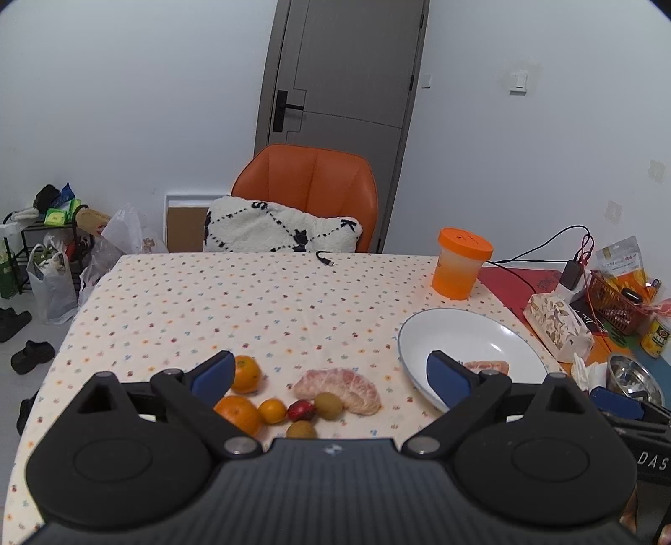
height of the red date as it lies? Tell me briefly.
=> The red date rises 2.2 cm from the tabletop.
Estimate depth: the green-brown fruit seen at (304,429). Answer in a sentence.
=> The camera sees the green-brown fruit seen at (304,429) at a depth of 24.4 cm.
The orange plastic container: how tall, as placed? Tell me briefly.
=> The orange plastic container rises 10.5 cm from the tabletop.
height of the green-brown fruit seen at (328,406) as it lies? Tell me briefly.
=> The green-brown fruit seen at (328,406) stands 2.1 cm high.
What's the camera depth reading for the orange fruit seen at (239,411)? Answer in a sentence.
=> The orange fruit seen at (239,411) appears at a camera distance of 23.4 cm.
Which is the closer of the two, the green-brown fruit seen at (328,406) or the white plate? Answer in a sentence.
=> Of the green-brown fruit seen at (328,406) and the white plate, the camera is closer to the green-brown fruit.
